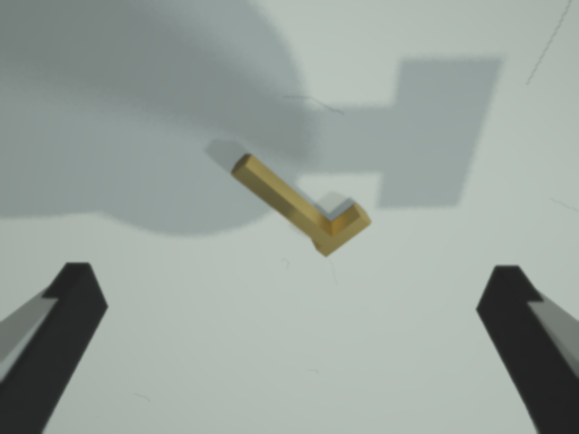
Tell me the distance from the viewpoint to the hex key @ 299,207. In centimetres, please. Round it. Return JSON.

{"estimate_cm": 11}

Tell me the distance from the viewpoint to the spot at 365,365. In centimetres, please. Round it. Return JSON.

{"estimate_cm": 17}

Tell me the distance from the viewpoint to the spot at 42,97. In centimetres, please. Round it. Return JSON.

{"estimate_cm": 9}

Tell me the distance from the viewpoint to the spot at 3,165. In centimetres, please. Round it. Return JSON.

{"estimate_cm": 11}

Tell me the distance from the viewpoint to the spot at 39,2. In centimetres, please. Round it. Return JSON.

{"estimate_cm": 8}

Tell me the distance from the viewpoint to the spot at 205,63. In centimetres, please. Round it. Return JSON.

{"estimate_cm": 9}

